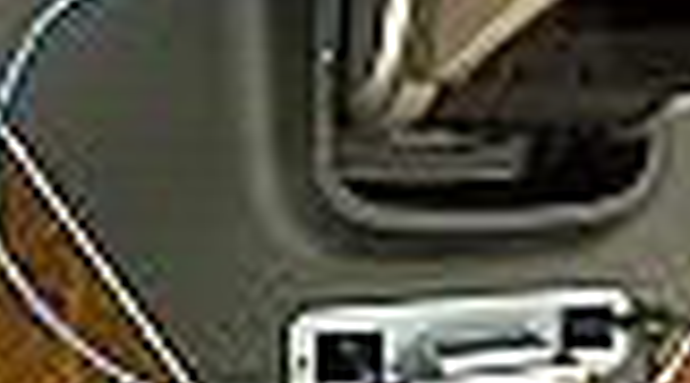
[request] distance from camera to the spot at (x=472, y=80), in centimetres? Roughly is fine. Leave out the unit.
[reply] 31
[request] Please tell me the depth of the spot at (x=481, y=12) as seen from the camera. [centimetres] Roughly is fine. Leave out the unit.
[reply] 29
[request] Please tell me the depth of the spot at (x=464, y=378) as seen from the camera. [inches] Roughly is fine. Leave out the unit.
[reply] 16
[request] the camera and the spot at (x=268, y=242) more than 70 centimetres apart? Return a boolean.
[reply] False
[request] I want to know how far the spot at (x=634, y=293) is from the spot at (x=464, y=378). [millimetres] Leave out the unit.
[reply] 147
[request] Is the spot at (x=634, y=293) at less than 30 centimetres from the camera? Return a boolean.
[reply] False
